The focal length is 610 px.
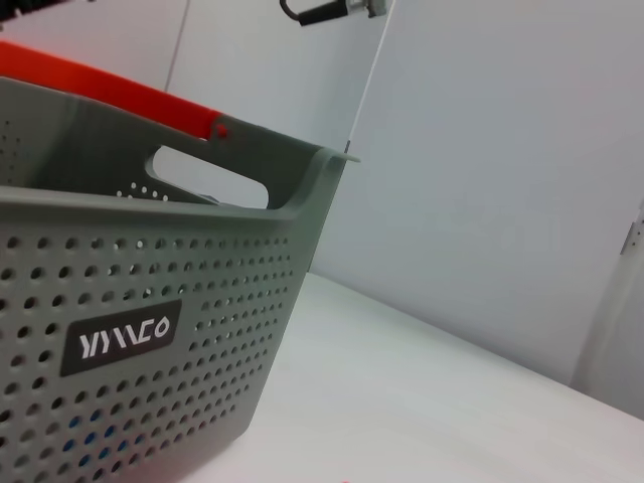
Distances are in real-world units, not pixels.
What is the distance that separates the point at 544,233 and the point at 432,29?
313 millimetres

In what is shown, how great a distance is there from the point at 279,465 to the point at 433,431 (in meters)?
0.17

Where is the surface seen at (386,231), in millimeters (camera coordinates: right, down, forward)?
(103, -20, 885)

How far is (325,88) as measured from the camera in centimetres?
78.7

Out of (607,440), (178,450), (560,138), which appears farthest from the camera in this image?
(560,138)

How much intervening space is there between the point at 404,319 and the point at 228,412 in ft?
1.71

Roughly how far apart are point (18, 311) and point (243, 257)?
0.12 m

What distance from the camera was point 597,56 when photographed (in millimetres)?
758

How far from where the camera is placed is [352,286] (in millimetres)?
913

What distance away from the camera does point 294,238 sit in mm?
339

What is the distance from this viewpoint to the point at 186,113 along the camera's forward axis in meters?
0.46

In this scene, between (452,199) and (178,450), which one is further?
(452,199)

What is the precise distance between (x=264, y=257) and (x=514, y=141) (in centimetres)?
58.5

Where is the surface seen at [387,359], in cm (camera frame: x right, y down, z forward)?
(7.7, 12.1, 65.1)

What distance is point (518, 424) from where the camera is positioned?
590mm

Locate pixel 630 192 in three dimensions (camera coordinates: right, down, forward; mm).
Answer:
(384, -65, 755)

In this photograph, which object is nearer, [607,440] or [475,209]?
[607,440]

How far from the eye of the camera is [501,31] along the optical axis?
80.1 centimetres

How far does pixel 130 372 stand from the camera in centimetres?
25.2

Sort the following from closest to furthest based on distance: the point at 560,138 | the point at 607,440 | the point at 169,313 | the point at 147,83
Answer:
the point at 169,313, the point at 147,83, the point at 607,440, the point at 560,138

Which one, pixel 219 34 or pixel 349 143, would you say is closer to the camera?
pixel 219 34

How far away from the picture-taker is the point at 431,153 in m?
0.85

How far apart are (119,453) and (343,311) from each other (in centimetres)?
53.2
